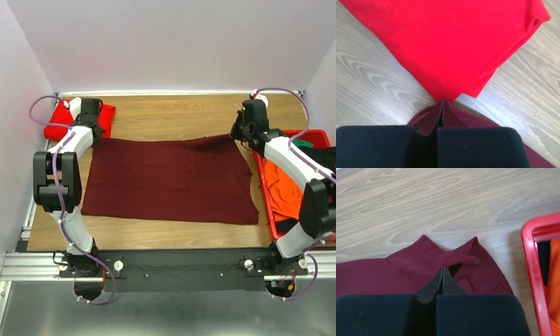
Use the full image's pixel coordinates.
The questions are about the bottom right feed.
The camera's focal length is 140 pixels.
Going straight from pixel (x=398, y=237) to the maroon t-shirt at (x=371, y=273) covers 11.6 cm.
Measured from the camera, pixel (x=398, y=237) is 32.7 cm away.
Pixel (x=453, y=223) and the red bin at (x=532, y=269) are 17.2 cm apart.
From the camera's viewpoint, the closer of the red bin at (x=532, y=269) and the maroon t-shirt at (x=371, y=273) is the red bin.
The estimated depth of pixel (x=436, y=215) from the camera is 30.1 cm.
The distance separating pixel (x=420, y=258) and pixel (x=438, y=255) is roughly 4.3 cm.
